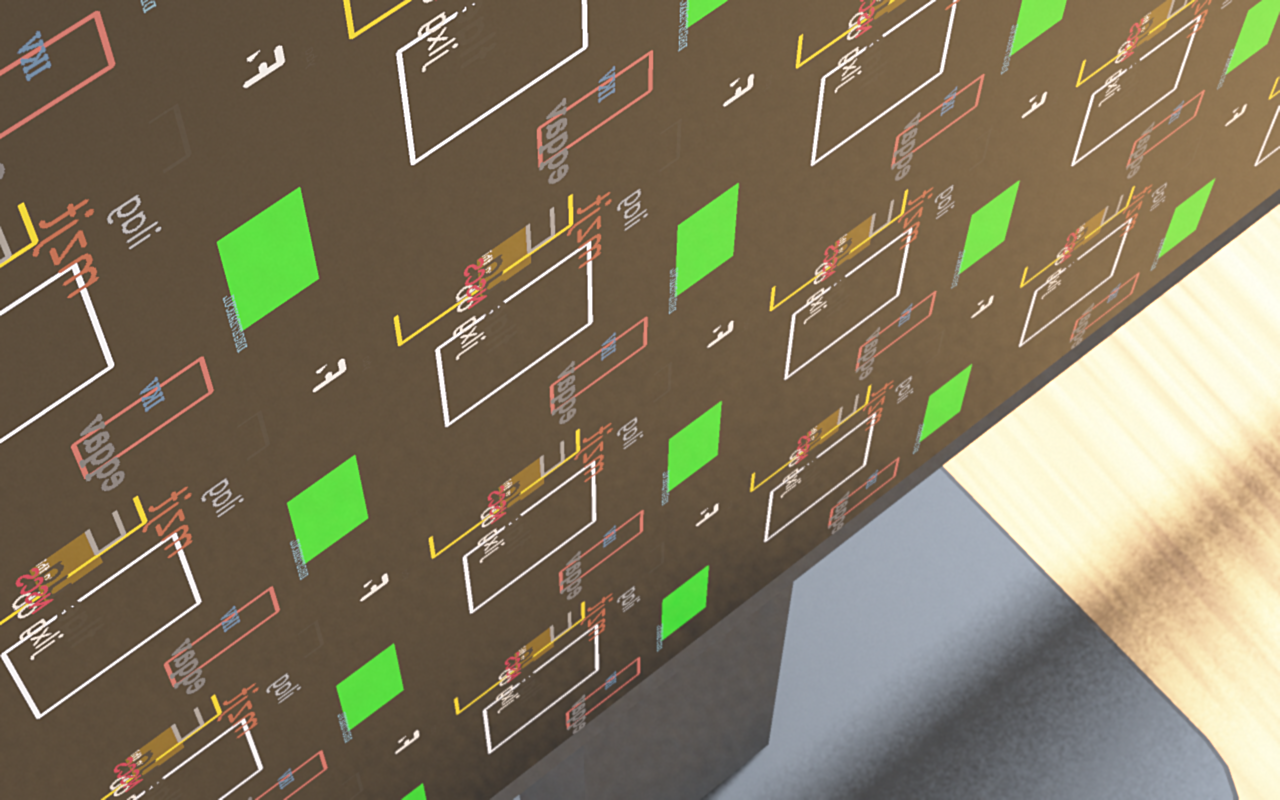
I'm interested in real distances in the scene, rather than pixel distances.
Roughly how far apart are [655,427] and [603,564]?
37 millimetres

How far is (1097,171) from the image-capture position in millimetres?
431

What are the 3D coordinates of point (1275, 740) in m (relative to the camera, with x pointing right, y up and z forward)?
(0.153, -0.082, 0.624)

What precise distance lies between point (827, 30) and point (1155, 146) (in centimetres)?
13.9

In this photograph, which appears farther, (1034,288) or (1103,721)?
(1103,721)

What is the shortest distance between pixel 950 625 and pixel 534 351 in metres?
0.316

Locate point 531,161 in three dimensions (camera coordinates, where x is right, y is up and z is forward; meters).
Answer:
(-0.012, 0.027, 0.291)

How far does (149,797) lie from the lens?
0.351 m

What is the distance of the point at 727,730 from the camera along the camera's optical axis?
576 mm

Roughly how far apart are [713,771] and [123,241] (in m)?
0.369

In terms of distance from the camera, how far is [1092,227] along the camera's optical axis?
1.481 feet

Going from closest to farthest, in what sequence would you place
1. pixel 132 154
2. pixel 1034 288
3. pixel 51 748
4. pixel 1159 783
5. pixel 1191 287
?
pixel 132 154 < pixel 51 748 < pixel 1034 288 < pixel 1159 783 < pixel 1191 287

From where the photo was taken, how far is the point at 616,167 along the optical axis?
1.007 ft

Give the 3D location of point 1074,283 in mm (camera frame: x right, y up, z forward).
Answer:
(79, 21, 469)

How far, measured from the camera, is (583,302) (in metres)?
0.329

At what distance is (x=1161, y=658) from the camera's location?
24.94 inches

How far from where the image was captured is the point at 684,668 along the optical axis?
0.518 meters

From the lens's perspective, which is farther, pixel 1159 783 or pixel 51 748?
pixel 1159 783

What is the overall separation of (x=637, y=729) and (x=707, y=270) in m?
0.198

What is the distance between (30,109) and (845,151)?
152 millimetres

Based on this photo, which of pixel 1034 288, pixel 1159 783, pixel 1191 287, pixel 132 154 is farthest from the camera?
pixel 1191 287

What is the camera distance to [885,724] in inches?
24.20

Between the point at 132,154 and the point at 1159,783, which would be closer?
the point at 132,154
